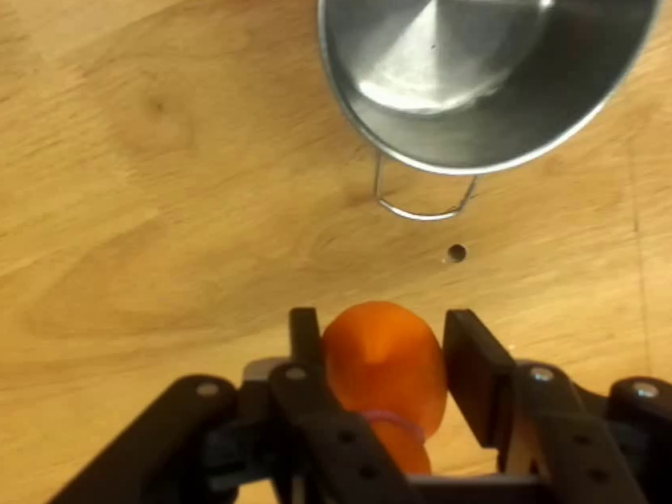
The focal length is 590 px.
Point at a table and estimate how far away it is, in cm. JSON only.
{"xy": [0, 195], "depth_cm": 26.5}
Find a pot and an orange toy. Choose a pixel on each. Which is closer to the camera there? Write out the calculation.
Pot: at (484, 150), depth ≈ 19.5 cm
Orange toy: at (386, 367), depth ≈ 14.4 cm
Comparison: 14.4 < 19.5
Closer: orange toy
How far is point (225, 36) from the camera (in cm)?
23.0
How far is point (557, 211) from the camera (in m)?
0.27
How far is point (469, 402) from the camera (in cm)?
14.8
